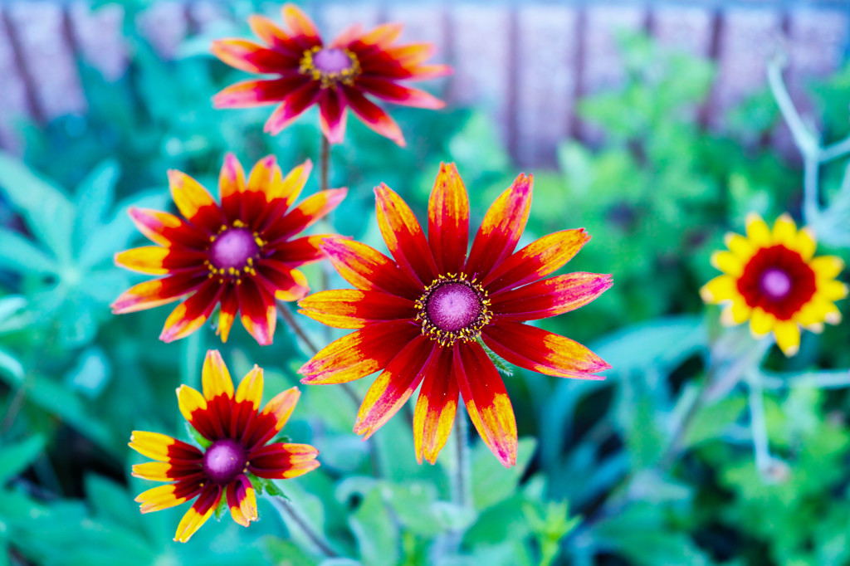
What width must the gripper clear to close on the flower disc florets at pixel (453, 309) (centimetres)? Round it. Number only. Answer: 2
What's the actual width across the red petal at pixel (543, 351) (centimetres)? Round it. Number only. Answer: 1
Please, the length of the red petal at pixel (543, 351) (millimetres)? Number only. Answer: 35
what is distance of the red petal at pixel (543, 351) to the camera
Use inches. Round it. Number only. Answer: 10
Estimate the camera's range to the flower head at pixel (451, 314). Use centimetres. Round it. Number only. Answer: 26
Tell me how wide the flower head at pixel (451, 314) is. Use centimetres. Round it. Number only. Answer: 9
